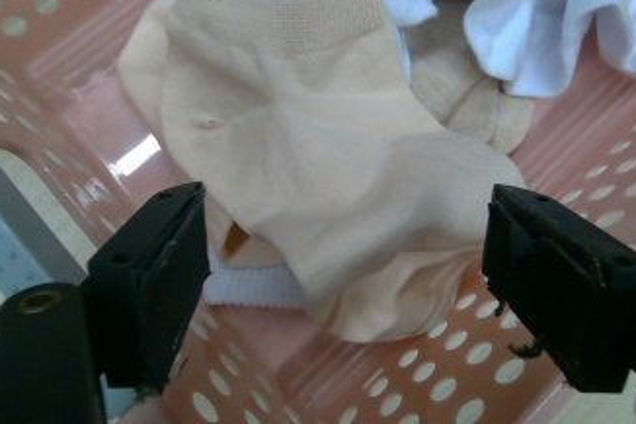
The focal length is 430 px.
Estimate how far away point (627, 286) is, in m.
0.064
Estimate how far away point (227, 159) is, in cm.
15.3
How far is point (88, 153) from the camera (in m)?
0.177
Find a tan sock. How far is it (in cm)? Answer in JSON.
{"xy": [332, 165], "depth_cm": 13.5}
